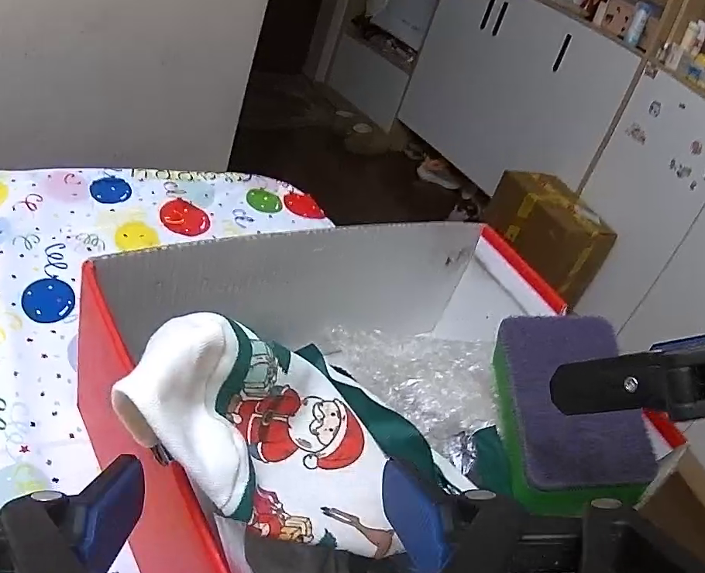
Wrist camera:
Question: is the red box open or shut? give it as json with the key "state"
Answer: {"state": "open"}

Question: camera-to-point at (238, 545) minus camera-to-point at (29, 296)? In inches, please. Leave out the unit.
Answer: -7.7

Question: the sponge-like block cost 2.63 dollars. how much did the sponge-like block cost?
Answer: 2.63 dollars

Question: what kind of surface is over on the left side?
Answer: it's a white tablecloth printed with colorful balloons.

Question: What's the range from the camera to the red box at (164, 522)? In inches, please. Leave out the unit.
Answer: 7.9

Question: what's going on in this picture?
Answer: a gripper is over an open red box holding a white and green christmas-print fabric item and clear plastic wrap, with a purple and green sponge-like block close by.

